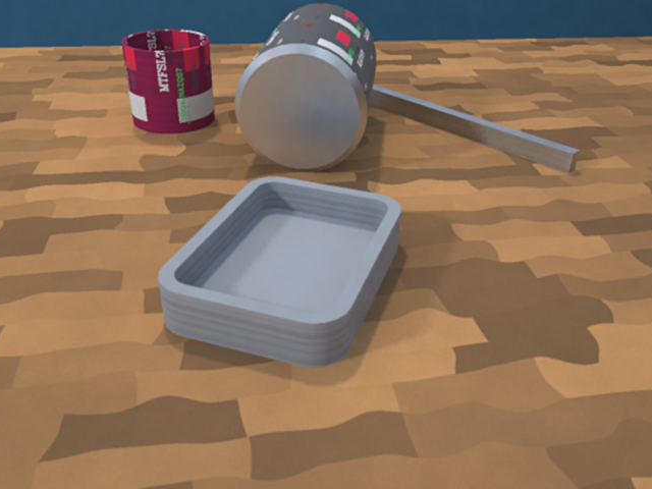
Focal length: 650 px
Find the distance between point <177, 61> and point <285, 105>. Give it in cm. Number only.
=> 9.1
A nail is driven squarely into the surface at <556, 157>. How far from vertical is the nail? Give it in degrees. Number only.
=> 90
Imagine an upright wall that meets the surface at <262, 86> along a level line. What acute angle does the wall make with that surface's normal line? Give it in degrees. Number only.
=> 90
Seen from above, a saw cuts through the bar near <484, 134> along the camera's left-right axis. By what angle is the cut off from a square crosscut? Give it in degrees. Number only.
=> 46
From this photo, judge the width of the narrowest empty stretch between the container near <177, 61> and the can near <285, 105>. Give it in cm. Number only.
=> 3.3
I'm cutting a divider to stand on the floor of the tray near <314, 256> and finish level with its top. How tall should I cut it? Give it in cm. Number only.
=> 1.5
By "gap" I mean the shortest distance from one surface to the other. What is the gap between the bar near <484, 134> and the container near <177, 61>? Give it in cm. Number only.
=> 9.4
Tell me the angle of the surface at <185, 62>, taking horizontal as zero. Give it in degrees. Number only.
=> 90
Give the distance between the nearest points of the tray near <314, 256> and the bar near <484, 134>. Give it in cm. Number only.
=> 13.4
